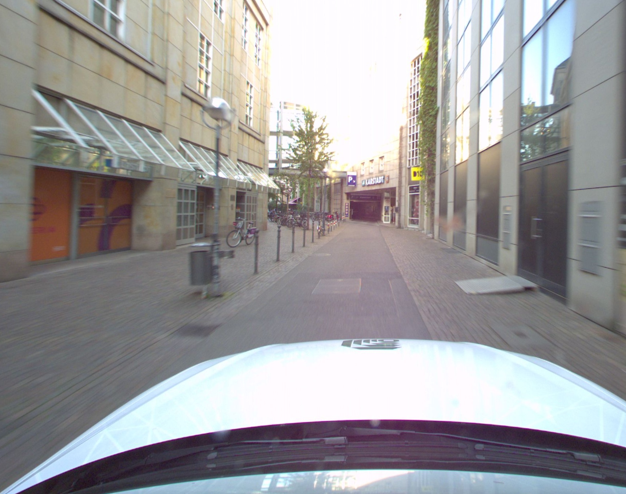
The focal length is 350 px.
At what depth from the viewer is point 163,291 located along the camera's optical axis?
23.2ft

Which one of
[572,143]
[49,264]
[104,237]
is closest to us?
[572,143]

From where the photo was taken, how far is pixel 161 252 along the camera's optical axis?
12.3 metres

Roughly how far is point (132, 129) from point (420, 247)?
10.1 m

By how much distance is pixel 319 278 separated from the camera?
8.01m

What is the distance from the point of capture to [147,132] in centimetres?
1112

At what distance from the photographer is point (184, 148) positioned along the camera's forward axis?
12832mm

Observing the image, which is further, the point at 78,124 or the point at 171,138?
the point at 171,138

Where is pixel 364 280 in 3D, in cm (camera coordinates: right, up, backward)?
(118, -70, -774)

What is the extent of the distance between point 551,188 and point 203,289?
256 inches

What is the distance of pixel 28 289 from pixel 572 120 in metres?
9.42

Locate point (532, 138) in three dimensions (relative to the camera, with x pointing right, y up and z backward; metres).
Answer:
(4.51, 2.19, -6.44)

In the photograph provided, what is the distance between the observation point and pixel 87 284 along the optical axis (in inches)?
302

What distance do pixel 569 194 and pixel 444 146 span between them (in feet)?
41.8

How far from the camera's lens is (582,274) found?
4.51 meters

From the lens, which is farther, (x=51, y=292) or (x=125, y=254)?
(x=125, y=254)

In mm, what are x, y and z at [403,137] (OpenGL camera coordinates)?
(7057, 8388, -25709)

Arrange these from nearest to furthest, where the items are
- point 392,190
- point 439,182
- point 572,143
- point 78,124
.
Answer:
point 572,143, point 78,124, point 439,182, point 392,190

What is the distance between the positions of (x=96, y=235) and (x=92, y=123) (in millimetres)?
3341

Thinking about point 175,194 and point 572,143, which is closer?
point 572,143

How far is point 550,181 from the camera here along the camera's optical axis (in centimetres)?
535

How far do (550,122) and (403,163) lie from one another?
21.1m

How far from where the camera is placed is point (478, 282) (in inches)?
262
